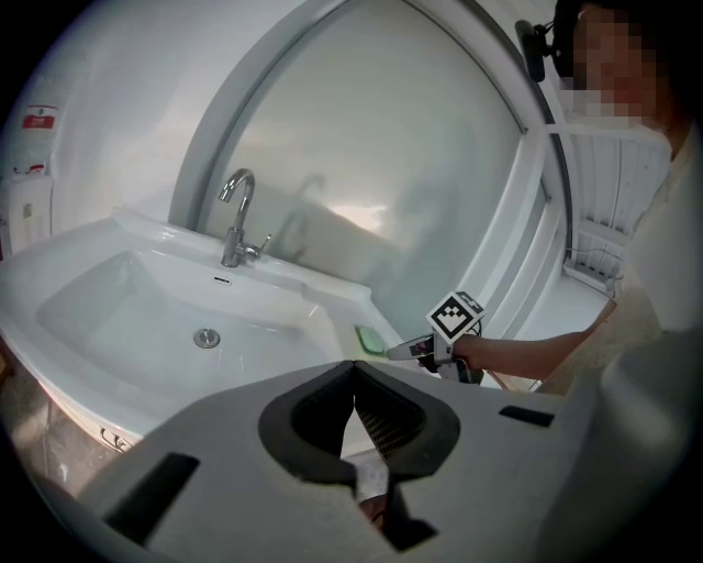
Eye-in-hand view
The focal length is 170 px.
**Say whether the spot at pixel (493, 250) is located less than 230 centimetres from the camera that shot this. Yes or no?**
Yes

**Which object, the spot at pixel (370, 218) or the spot at pixel (450, 305), has more distance to the camera? Use a full sentence.**
Of the spot at pixel (370, 218) and the spot at pixel (450, 305), the one farther from the camera is the spot at pixel (370, 218).

**which of the spot at pixel (319, 231) and the spot at pixel (225, 254) does the camera see from farther away
Use a full sentence.**
Of the spot at pixel (319, 231) and the spot at pixel (225, 254), the more distant from the viewpoint is the spot at pixel (319, 231).

